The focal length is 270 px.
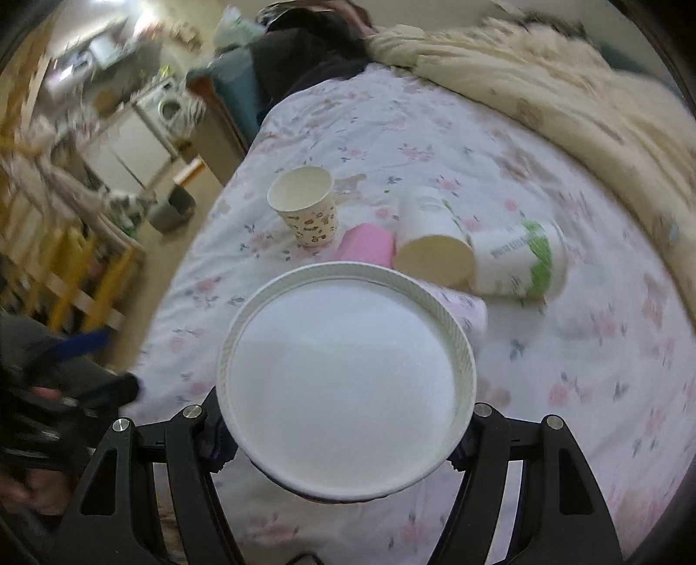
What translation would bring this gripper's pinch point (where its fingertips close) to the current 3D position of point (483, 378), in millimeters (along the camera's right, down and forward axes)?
(117, 37, 56)

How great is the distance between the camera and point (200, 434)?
0.221 ft

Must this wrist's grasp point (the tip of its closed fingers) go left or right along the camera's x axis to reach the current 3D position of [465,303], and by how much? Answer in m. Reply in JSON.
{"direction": "right", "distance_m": 0.087}

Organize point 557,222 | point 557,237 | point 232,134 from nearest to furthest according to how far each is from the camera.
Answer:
1. point 557,237
2. point 557,222
3. point 232,134

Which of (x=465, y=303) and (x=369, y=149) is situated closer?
(x=465, y=303)

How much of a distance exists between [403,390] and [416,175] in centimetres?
32.9

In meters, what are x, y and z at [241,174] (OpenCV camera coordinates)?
(-0.161, -0.192, 0.403)

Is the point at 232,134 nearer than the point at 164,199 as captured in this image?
Yes

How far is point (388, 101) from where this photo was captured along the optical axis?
0.44 m

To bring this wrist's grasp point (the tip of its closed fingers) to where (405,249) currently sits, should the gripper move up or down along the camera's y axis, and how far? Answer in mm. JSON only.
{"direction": "up", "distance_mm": 67}

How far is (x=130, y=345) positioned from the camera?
3.327 ft

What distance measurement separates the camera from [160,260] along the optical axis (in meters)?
1.23

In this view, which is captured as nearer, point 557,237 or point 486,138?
point 557,237

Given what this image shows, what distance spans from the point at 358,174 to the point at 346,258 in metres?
0.19

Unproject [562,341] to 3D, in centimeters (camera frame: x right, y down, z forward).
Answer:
(20.3, 4.8, 17.4)

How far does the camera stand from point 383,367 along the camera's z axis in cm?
6.4

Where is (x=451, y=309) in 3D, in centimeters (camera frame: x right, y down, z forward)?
(7.6, 1.4, 16.7)

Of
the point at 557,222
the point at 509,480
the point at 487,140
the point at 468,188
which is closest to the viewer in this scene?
the point at 509,480

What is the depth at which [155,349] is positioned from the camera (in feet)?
0.83

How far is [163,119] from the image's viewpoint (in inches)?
70.76

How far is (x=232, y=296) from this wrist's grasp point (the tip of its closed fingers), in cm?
20.6

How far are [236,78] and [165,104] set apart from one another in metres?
2.45

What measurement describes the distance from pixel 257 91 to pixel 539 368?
27.77 inches

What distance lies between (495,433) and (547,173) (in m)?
0.37

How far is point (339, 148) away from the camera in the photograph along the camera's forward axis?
1.277 ft

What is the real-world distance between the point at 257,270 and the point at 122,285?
53.82 inches

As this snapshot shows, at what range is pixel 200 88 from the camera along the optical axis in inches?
14.84
